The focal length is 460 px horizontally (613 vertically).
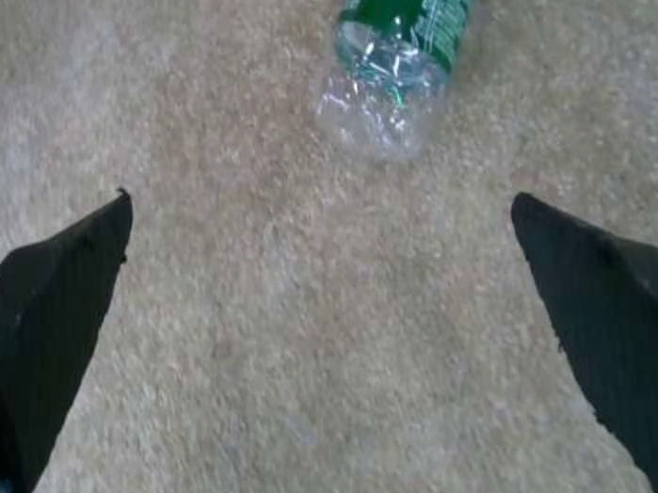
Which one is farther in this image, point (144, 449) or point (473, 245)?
point (144, 449)

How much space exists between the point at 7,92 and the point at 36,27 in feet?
0.171

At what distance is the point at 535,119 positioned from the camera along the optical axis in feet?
0.734

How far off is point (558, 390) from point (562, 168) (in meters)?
0.074

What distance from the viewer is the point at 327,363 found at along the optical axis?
24.4 centimetres

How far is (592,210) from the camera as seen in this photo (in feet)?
0.690

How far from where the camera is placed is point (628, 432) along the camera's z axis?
0.091m

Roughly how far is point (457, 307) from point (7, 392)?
193 mm

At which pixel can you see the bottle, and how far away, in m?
(404, 6), 0.196 m

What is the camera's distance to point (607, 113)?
213 mm

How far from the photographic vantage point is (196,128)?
0.979 ft

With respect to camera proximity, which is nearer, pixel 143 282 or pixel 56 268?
pixel 56 268

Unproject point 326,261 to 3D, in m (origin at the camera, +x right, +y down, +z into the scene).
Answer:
(-0.002, 0.006, 0.252)

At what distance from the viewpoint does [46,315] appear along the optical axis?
0.080 metres

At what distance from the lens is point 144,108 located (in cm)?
31.9

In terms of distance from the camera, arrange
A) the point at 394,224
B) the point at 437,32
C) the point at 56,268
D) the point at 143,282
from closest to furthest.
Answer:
the point at 56,268
the point at 437,32
the point at 394,224
the point at 143,282

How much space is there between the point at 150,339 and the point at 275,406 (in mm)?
96

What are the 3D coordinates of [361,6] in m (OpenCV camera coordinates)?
(0.014, -0.081, 0.203)
